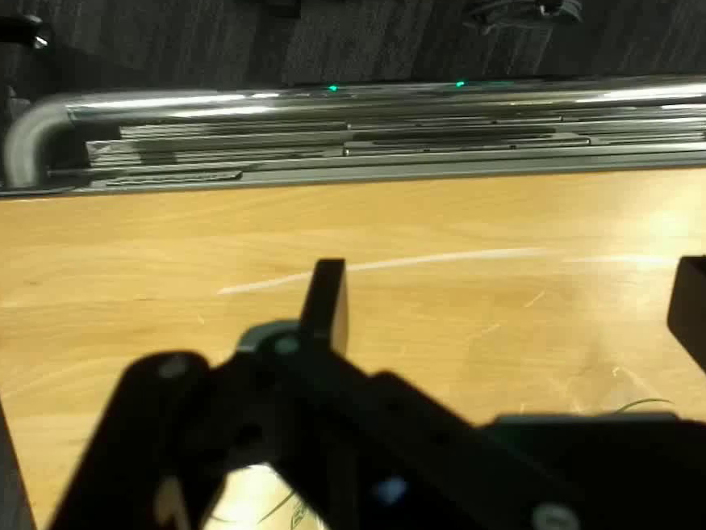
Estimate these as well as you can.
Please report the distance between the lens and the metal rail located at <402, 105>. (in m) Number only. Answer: 0.418
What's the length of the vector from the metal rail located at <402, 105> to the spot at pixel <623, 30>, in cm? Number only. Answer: 90.1
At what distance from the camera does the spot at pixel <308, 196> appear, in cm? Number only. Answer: 42.3
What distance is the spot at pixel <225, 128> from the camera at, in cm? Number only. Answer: 43.8
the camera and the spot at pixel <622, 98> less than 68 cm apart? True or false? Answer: True.
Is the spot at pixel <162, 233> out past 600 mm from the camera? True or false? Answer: False.
